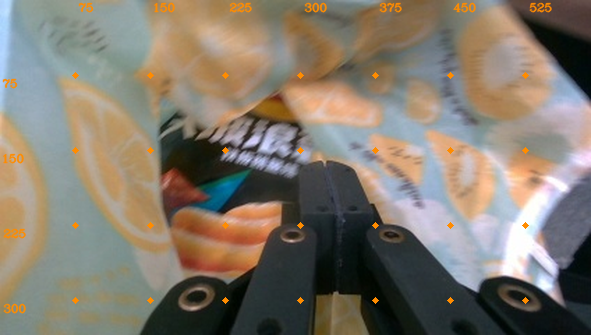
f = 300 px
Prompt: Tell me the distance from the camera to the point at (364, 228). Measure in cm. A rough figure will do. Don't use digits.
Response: Eight centimetres

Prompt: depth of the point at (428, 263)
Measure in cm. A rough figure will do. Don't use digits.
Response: Six centimetres

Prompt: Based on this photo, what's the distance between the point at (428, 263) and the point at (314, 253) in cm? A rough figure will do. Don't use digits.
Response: Two centimetres

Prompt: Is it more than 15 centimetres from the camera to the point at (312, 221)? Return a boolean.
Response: False

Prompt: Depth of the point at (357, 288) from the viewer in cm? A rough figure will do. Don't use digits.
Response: Eight centimetres

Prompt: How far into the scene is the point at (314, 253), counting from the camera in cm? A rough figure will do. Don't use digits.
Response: Six centimetres

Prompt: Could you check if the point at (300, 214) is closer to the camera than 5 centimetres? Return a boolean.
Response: False

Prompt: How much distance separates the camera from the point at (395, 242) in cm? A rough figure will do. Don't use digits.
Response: Seven centimetres

